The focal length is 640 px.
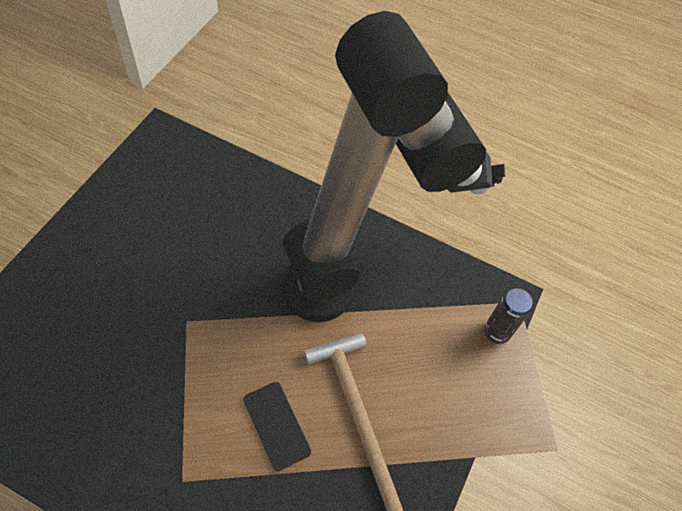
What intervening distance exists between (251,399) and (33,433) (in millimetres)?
358

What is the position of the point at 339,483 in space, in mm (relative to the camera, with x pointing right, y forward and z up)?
(-2, 1050, -374)

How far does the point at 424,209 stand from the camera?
228.6 cm

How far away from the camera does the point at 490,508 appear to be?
1.79 meters

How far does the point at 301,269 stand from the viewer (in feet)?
3.53

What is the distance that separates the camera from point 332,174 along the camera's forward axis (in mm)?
906

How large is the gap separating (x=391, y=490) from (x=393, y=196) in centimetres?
141.3

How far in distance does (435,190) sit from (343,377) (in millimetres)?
388

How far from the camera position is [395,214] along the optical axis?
7.434 ft

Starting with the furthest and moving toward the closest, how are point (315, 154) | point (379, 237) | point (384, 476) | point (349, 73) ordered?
1. point (315, 154)
2. point (379, 237)
3. point (384, 476)
4. point (349, 73)

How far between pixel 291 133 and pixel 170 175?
1.13 m

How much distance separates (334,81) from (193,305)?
1.61 metres

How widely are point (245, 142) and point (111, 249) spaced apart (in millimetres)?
1216

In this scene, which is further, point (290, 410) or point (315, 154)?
point (315, 154)

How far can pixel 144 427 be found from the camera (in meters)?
1.07

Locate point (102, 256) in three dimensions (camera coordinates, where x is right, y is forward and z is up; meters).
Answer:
(-0.458, 1.231, -0.002)

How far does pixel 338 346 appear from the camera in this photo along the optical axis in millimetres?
1141

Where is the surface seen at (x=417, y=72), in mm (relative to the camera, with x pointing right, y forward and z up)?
(86, 719, 205)

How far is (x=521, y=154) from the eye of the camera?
244.5cm

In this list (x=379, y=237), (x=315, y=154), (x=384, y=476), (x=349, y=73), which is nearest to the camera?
(x=349, y=73)

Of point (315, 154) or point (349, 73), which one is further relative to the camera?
point (315, 154)

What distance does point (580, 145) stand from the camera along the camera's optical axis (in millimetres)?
2489
